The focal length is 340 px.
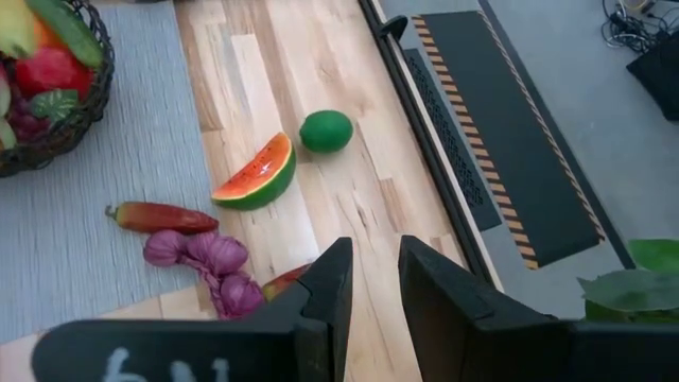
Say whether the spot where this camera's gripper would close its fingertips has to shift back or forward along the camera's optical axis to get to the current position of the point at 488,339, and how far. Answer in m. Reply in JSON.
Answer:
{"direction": "back", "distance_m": 0.053}

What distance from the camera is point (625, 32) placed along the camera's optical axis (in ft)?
7.611

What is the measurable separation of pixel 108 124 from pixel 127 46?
0.148 metres

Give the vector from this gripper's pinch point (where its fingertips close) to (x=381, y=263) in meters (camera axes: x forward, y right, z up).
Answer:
(0.415, 0.048, -0.090)

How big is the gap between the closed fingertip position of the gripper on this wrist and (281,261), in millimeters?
403

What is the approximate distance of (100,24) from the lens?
17.30 inches

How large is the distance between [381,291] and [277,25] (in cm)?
50.8

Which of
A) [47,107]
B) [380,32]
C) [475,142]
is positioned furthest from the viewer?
[475,142]

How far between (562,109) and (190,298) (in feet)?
7.067

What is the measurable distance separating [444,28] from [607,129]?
1111 mm

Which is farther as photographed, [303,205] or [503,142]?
[503,142]

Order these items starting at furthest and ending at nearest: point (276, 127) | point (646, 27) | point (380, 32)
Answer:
point (646, 27) > point (380, 32) > point (276, 127)

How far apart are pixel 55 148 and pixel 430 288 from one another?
49.7cm

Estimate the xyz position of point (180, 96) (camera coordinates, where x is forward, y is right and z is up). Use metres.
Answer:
(0.543, -0.259, 0.155)

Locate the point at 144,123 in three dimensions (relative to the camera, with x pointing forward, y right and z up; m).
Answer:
(0.515, -0.300, 0.105)

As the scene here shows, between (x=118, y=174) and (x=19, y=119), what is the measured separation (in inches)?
4.70

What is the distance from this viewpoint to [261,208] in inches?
20.13

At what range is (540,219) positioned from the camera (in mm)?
1611

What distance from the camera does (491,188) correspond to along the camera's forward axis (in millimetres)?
1607

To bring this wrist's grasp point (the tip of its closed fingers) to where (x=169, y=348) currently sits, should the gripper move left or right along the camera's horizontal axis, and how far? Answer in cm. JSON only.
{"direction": "left", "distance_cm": 2.8}

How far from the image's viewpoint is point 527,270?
1.503 meters

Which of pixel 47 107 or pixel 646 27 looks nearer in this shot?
pixel 47 107

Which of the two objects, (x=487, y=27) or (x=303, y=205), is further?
(x=487, y=27)

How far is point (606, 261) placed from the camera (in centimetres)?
162.0

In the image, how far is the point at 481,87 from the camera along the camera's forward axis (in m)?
1.825

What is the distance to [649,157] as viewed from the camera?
1.949m

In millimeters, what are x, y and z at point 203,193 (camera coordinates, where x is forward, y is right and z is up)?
(499, -204, -1)
